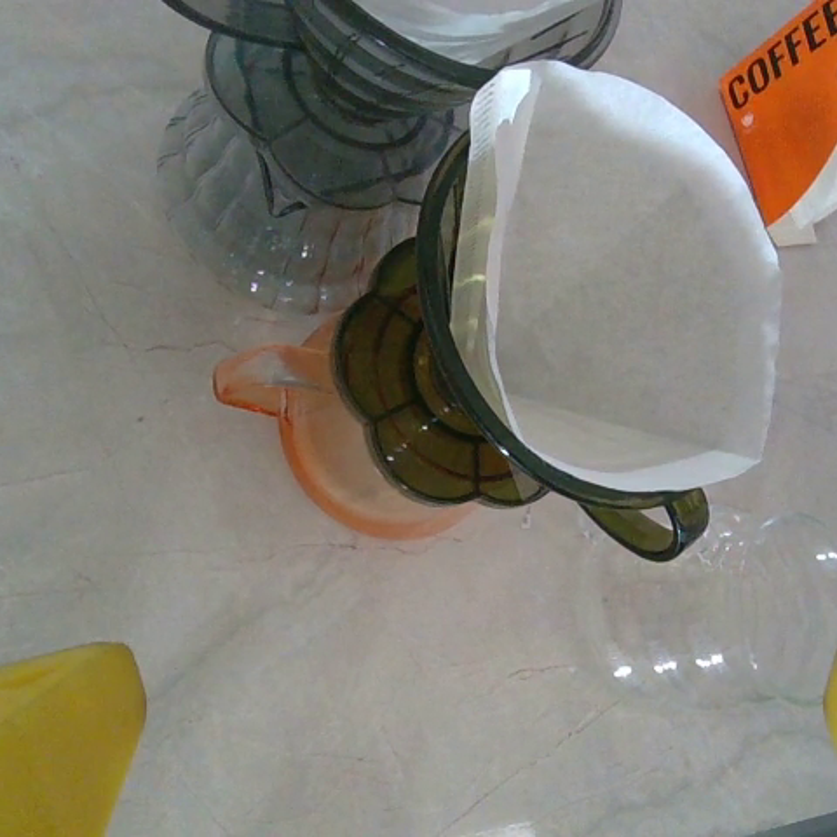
Taking horizontal pixel position as a number rising toward the right, does the dark dripper near (454, 445) score lower than the orange cup near (318, 457)?
=> no
Which side edge of the image is the paper filter near (628, 299) not nearer to than the orange cup near (318, 457), left or right?
=> left
From the camera's view, which of the two is not the rightmost: the dark dripper near (454, 445) or the paper filter near (628, 299)?
=> the dark dripper
